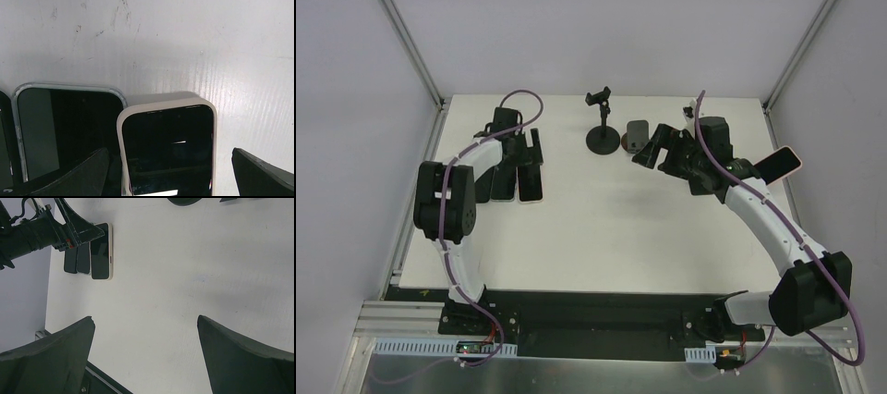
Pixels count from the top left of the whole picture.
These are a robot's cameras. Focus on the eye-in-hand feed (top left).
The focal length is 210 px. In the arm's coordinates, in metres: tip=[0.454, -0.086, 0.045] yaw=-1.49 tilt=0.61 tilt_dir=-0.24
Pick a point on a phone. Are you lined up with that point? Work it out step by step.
Phone: pixel (167, 173)
Spot straight below the gripper: (165, 143)
Gap right in the image ≈ 0.003 m
Gap up in the image ≈ -0.028 m
Image right, in the arm's axes = (cos(yaw), sin(yaw)) = (cos(-1.49), sin(-1.49)) = (0.081, -0.997)
Image up, in the arm's axes = (-sin(yaw), cos(yaw)) = (0.997, 0.081)
Move = gap right · image right + gap up · image up = 0.003 · (0.081, -0.997) + (-0.028) · (0.997, 0.081) = (-0.028, -0.005) m
Goal = tip + move = (0.454, -0.086) + (-0.028, -0.005) = (0.426, -0.091) m
Length of the move = √((-0.028)² + (-0.005)²) = 0.028 m
Lined up (within 0.02 m)? 0.028 ≥ 0.02, so no
